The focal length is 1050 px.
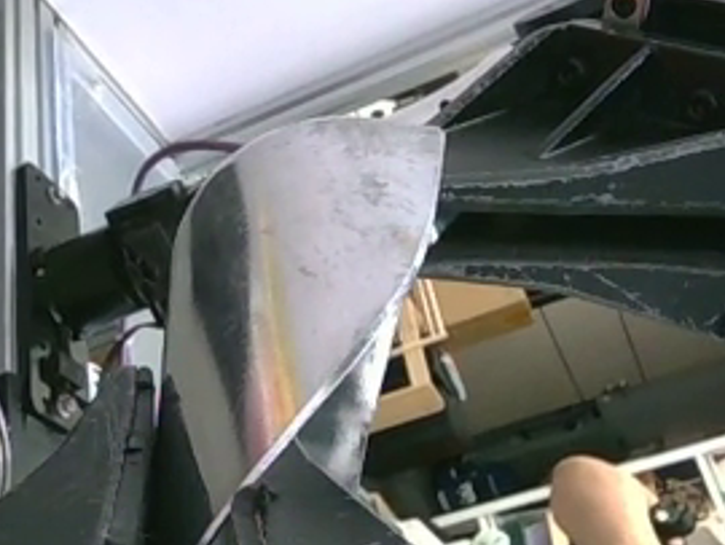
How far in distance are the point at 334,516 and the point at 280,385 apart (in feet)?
0.082

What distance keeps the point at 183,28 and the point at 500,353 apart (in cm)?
349.7

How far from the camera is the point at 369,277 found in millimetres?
130

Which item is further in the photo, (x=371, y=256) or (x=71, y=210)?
(x=71, y=210)

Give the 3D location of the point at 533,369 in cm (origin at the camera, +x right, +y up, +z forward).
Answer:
(65.1, -37.9, 430.9)

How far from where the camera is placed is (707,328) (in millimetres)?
228

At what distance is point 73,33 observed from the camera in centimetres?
91.3

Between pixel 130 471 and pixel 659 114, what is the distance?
0.171 m

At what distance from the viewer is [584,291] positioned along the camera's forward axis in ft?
0.725

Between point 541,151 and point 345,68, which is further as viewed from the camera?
point 345,68

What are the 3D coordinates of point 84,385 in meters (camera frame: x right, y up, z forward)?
(-0.184, -0.075, 0.680)

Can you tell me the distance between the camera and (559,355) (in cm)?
430.3

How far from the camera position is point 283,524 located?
8.9cm

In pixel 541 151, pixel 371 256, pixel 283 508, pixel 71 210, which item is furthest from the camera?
pixel 71 210

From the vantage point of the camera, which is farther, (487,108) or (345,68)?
(345,68)

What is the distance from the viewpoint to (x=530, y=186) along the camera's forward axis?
207 mm

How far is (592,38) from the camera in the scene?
0.816ft

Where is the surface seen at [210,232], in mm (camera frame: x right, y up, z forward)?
(-21, 5, 141)

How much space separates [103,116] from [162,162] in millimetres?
98

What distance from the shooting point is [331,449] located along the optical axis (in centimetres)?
11.9

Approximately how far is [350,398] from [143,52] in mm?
883

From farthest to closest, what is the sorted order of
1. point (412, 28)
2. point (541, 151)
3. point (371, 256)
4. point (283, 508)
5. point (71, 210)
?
point (412, 28) → point (71, 210) → point (541, 151) → point (371, 256) → point (283, 508)

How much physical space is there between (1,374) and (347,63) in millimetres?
530
